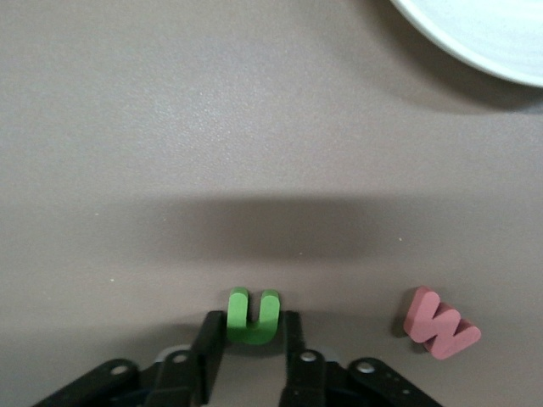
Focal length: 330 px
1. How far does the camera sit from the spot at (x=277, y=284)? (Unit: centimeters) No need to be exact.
15 centimeters
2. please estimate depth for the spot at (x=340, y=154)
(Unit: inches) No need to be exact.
6 inches
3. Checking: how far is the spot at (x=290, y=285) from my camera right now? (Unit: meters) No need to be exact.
0.16 meters
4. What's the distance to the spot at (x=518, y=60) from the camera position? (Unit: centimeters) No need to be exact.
13 centimeters
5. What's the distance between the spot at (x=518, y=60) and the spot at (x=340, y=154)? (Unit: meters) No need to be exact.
0.08 meters
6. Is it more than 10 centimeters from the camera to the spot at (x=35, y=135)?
Yes
